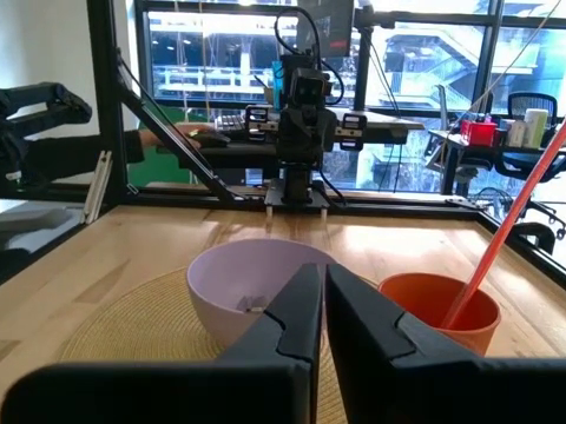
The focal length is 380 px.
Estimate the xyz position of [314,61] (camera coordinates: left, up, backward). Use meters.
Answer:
(-0.049, 0.234, -0.594)

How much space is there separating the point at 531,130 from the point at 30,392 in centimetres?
251.2

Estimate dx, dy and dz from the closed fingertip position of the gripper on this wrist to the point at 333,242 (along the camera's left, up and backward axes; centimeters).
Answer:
(-6.9, -3.0, -51.5)

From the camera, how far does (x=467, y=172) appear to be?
292.0cm

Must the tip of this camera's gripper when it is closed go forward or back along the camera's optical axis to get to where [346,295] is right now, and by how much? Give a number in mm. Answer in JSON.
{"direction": "back", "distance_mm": 25}

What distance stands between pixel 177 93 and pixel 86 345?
347.5cm

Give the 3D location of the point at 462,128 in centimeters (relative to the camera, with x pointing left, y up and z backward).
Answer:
(-113.6, 52.5, -238.7)

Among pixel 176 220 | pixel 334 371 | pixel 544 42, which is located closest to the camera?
pixel 334 371

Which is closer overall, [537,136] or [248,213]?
[248,213]

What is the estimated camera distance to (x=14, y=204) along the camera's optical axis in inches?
29.21

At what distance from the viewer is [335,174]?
3.454 m

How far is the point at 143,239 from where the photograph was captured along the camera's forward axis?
599 millimetres

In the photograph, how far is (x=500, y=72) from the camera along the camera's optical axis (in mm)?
3189

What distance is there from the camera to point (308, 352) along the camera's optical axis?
61 millimetres

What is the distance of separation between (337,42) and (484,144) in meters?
1.440

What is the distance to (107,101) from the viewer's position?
0.693 meters

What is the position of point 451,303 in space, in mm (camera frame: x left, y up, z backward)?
(-127, -69, -286)

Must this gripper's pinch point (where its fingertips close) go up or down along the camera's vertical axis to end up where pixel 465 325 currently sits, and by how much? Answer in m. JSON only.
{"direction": "down", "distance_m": 0.065}

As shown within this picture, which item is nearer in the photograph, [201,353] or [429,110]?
[201,353]

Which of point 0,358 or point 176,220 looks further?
point 176,220

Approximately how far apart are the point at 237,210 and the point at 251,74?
116.70 inches

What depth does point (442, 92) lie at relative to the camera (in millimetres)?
3230

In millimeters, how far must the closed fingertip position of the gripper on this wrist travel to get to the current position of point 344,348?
30

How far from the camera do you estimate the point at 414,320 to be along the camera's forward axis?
70 millimetres

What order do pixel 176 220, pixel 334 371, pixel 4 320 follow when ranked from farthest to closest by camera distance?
pixel 176 220, pixel 4 320, pixel 334 371

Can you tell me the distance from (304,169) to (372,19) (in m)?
0.890

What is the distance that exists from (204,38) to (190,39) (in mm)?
132
